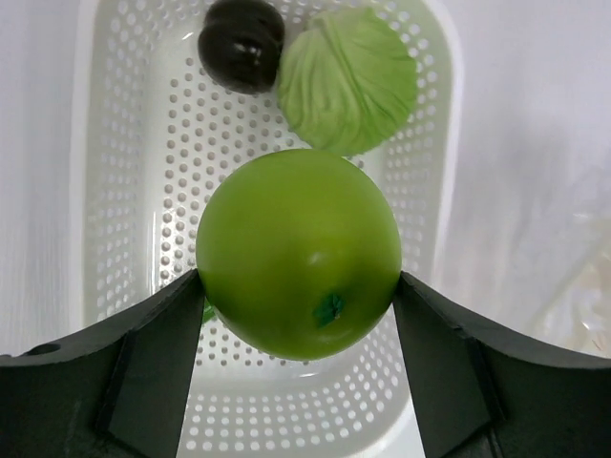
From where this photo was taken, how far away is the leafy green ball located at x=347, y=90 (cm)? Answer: In this image, the depth of the leafy green ball located at x=347, y=90 is roughly 23.8 centimeters.
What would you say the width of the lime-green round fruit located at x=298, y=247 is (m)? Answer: The real-world width of the lime-green round fruit located at x=298, y=247 is close to 0.072 meters.
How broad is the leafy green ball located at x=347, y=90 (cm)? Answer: The physical width of the leafy green ball located at x=347, y=90 comes out to 9.3 centimeters.
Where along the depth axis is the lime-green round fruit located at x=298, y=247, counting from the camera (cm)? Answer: The depth of the lime-green round fruit located at x=298, y=247 is 11.6 centimeters.
